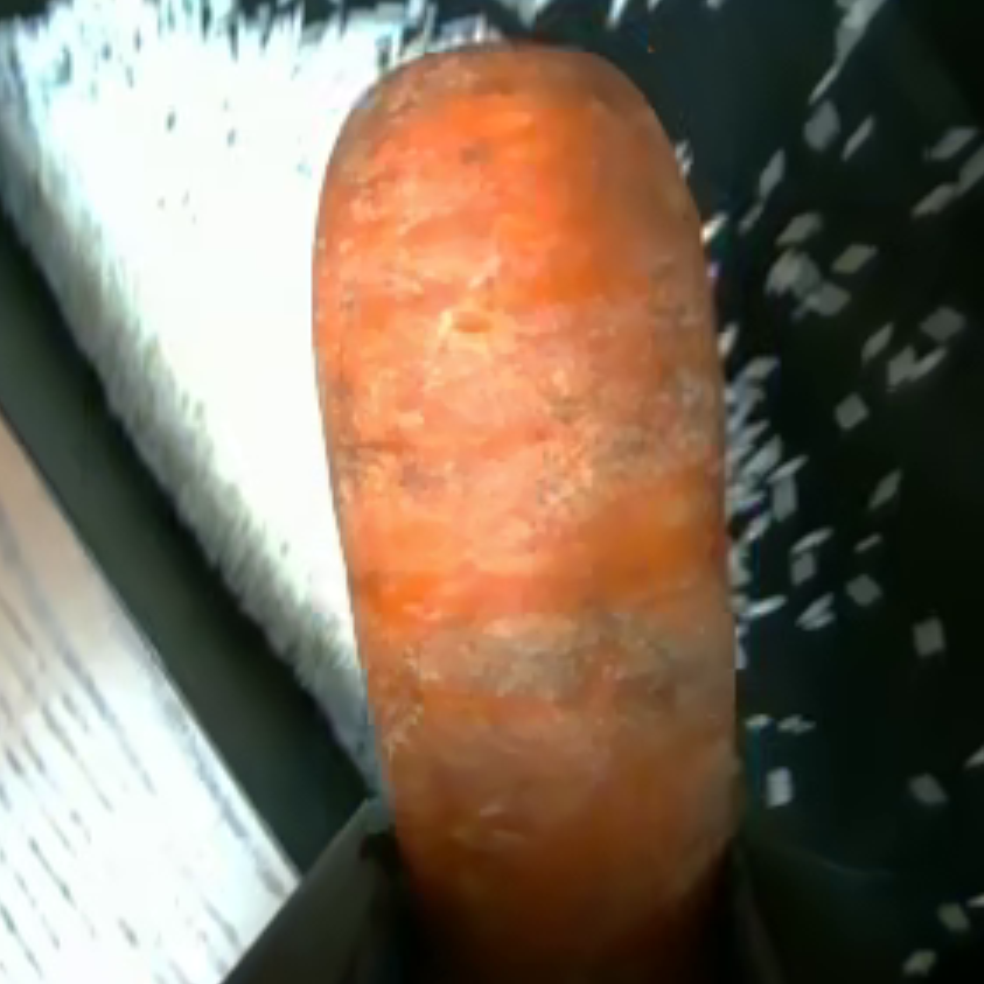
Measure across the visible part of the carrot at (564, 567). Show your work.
Real size ~ 2.5 cm
Endpoints: (353, 582), (726, 556)
Size in pixels = sqrt((726 - 353)**2 + (582 - 556)**2) = 374 px
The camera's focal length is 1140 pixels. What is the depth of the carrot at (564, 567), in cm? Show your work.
Depth = focal length * real size / size in pixels = 1140 * 2.5 / 374 = 7.6 cm
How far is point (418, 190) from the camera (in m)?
0.071
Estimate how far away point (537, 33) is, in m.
0.222
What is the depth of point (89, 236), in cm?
21.9
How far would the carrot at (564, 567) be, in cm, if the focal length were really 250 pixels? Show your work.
Depth = focal length * real size / size in pixels = 250 * 2.5 / 374 = 1.7 cm
